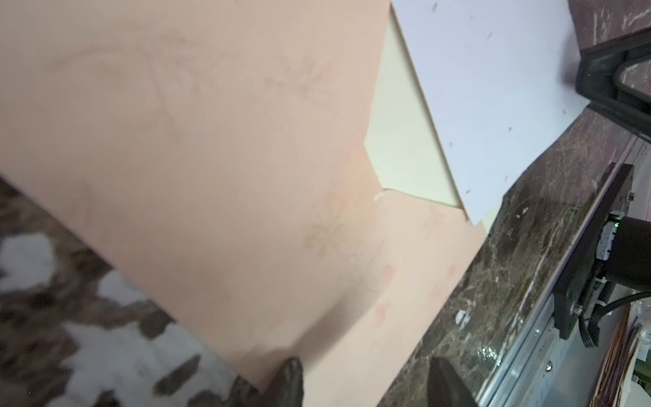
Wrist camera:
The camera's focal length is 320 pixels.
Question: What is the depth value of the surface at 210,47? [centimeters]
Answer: 6.6

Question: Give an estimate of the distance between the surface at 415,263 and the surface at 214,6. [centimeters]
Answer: 10.0

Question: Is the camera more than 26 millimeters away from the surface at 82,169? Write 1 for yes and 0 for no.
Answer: 1

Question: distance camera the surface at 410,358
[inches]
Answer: 5.5

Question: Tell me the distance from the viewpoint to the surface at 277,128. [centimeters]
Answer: 7.7

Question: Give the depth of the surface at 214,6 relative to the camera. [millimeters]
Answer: 64

